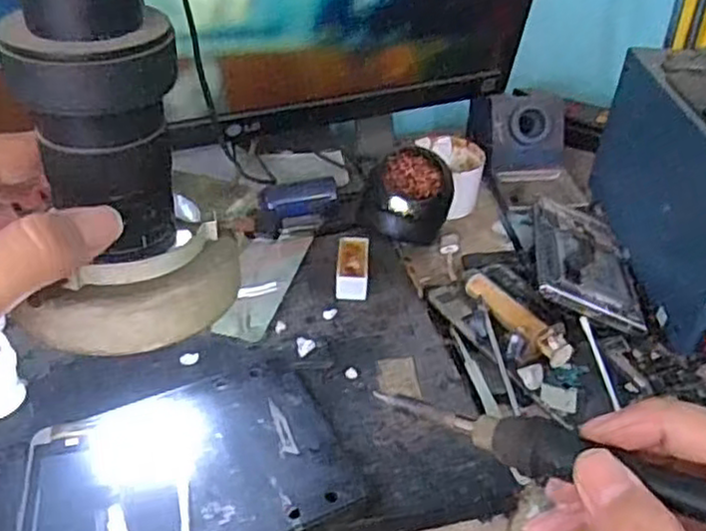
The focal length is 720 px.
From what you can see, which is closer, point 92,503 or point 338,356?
point 92,503

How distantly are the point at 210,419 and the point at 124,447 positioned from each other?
0.146 feet

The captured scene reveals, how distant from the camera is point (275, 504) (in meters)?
0.34

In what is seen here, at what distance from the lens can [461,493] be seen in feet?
1.21

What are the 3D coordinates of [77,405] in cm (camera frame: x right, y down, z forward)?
(-15.4, 7.8, 40.1)

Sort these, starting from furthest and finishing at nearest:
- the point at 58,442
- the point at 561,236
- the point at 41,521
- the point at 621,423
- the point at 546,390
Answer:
the point at 561,236, the point at 546,390, the point at 58,442, the point at 41,521, the point at 621,423

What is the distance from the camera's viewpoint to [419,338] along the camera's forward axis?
454 millimetres

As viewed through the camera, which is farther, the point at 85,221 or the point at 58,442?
the point at 58,442

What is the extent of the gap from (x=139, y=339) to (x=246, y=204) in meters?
0.09

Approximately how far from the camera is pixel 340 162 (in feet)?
2.09

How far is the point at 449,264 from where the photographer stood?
0.56 m

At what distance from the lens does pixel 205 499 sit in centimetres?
33.5

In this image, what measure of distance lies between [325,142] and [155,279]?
1.304 ft

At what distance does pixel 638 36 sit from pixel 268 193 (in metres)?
0.55

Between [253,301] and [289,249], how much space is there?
7.2cm

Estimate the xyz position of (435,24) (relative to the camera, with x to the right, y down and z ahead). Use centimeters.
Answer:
(6.6, -19.4, 57.7)

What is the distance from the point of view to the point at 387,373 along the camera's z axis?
1.410ft

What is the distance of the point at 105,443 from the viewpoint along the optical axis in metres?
0.36

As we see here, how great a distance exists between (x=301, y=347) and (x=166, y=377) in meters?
0.08

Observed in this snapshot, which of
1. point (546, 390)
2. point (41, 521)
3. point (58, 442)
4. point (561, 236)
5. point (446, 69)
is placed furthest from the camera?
point (446, 69)

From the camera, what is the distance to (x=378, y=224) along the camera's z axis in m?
0.56

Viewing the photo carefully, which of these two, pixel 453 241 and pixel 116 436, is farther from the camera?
pixel 453 241

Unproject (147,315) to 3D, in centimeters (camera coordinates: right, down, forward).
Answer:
(-7.8, 1.9, 27.2)
